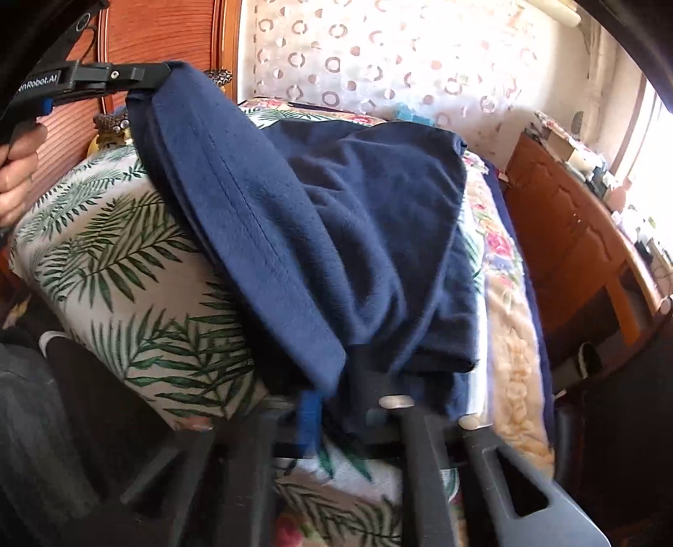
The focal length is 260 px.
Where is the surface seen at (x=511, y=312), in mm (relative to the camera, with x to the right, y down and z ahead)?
(419, 60, 511)

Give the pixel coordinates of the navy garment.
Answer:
(337, 236)

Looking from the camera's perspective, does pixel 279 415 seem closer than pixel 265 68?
Yes

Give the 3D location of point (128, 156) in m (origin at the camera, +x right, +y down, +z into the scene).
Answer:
(-0.315, -0.200, 0.265)

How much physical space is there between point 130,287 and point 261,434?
0.484ft

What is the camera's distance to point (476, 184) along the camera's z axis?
3.075 feet

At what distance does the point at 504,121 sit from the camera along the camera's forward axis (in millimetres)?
1378

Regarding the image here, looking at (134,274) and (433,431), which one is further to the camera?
(134,274)

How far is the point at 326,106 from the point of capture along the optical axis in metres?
1.77

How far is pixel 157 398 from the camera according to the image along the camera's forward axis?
0.333 ft

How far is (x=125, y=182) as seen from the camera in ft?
0.73

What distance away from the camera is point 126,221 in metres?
0.18

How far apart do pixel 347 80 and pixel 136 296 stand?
85.34 inches

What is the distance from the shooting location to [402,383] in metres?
0.13

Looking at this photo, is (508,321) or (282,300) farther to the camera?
(508,321)

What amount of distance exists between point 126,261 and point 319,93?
219.5cm

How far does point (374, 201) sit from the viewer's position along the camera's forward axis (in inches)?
7.46

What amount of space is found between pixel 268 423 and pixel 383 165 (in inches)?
8.63
